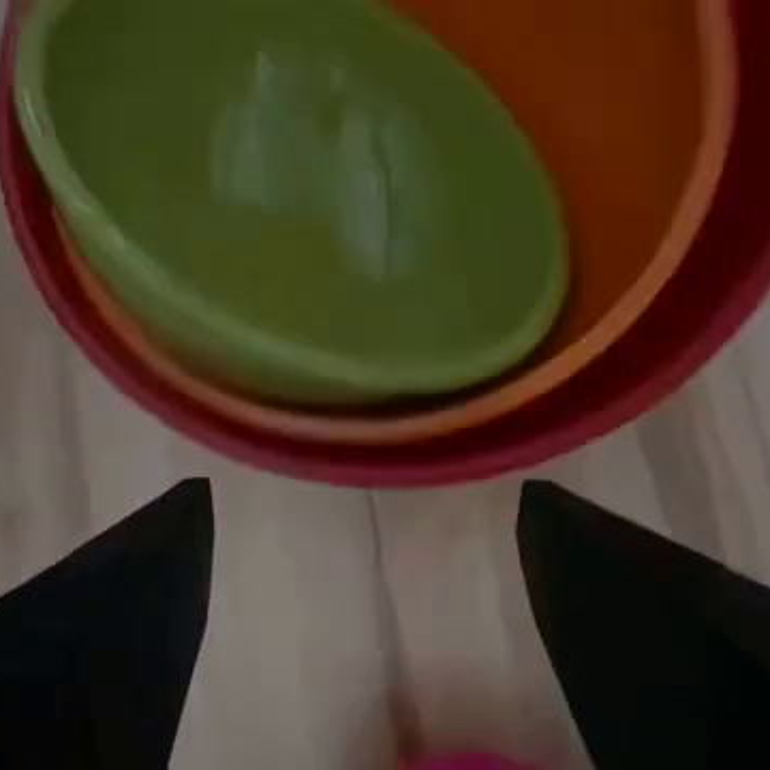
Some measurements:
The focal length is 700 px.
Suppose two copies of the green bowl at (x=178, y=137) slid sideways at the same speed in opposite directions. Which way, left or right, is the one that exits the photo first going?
Left
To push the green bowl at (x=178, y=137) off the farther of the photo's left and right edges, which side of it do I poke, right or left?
Left
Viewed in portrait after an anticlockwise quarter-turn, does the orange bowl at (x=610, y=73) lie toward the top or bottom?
Top
